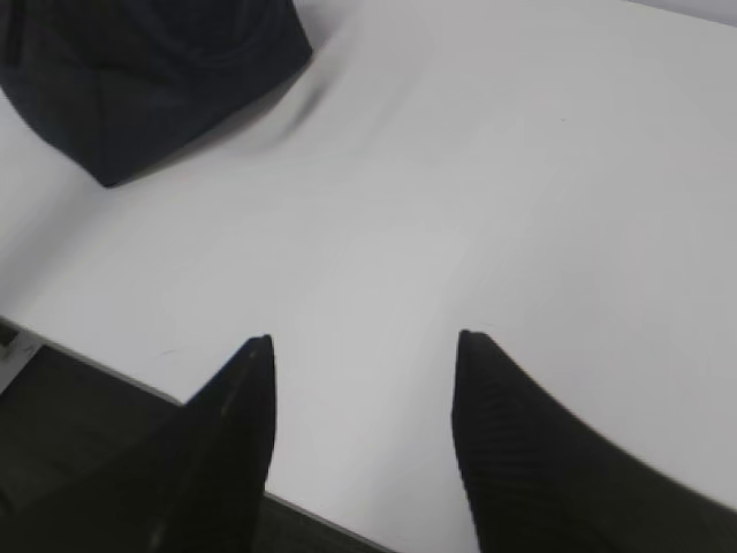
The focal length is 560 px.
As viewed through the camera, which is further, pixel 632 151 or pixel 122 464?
pixel 632 151

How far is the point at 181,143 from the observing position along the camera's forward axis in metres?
0.453

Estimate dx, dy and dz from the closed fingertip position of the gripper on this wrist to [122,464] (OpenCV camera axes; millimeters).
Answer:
(-31, 1, -48)

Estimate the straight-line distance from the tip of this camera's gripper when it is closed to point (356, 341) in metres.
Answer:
0.251

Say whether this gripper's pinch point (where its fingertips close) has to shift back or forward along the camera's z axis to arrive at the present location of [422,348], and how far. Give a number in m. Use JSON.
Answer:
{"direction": "forward", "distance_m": 0.246}

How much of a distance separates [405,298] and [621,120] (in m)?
0.267

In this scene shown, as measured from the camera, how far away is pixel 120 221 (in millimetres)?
429

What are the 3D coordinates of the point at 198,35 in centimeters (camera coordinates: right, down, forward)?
(-12.4, -15.8, 40.8)

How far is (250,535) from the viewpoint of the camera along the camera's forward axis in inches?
3.89

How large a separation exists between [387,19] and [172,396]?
0.431 m

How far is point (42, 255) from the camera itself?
41.0 cm

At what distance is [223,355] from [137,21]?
22.4 cm

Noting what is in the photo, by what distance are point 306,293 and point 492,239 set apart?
0.469ft

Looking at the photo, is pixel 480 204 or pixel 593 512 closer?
pixel 593 512

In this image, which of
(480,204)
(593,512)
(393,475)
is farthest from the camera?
(480,204)

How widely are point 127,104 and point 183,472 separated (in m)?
0.392

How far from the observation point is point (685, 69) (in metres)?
0.538

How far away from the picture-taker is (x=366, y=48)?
0.557 meters

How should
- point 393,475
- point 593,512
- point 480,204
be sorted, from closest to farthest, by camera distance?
point 593,512 < point 393,475 < point 480,204

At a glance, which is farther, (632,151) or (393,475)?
(632,151)

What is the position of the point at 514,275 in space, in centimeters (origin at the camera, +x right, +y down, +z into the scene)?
(10.1, 1.4, 40.0)

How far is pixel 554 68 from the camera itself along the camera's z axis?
1.768ft

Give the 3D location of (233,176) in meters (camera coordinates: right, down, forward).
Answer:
(-0.111, -0.063, 0.456)

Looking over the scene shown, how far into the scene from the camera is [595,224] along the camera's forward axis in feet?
1.404

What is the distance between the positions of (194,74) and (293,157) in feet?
0.321

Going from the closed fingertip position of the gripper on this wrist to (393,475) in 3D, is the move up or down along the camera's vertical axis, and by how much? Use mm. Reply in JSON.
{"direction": "down", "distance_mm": 99}

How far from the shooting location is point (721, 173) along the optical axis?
45.9 centimetres
